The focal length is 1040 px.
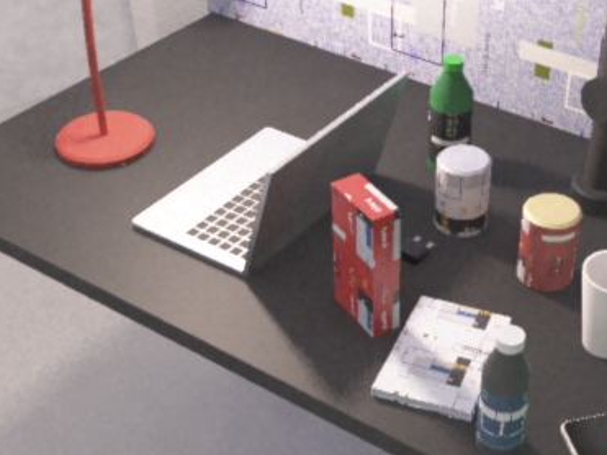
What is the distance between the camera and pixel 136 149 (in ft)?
5.292

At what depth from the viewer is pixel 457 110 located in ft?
4.883

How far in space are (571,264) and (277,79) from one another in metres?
0.698

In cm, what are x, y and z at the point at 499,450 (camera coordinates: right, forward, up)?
(21.1, 110.1, -24.1)

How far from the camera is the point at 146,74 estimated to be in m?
1.837

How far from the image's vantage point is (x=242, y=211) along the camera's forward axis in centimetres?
147.9

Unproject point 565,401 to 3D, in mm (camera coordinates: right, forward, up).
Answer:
(301, 1172, -202)

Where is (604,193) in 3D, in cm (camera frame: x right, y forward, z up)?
(42.5, 144.0, 4.8)

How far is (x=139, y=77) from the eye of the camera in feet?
5.997

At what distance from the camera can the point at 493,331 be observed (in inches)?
49.45

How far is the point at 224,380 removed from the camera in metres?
2.516

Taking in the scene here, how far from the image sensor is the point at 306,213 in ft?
4.667

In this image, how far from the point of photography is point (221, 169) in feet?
5.148
